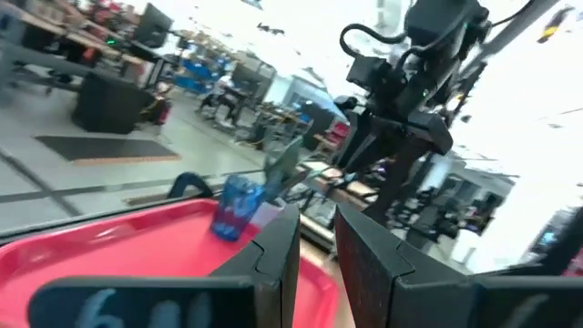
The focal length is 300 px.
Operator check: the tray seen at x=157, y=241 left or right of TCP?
Going by the photo, left.
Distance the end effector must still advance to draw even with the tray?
Something like 30.7cm.
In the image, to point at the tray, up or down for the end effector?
Down from the camera's view.
